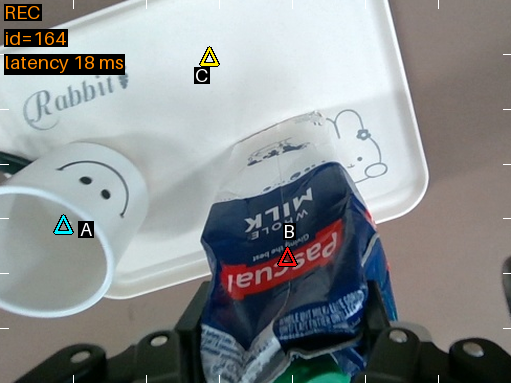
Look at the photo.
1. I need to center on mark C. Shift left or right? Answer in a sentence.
I'd say left.
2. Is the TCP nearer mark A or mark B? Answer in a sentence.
Mark B is the closer one.
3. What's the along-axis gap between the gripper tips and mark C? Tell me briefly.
About 13.3 cm along the axis.
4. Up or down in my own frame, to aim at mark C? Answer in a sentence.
Shift up, then it points at mark C.
